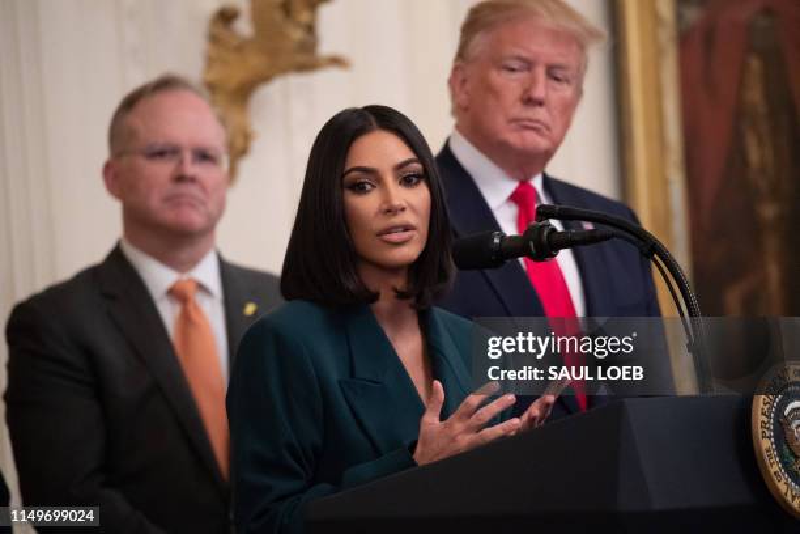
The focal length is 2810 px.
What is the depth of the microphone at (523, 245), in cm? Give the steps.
Opposite edges: (453, 260), (612, 230)
Physical span parallel to the image plane ~ 29.7 cm
Apparent span = sqrt((612 - 453)**2 + (260 - 230)**2) = 162 px
Distance from the camera = focal length * physical span / apparent span = 2810 * 29.7 / 162 = 515.2 cm
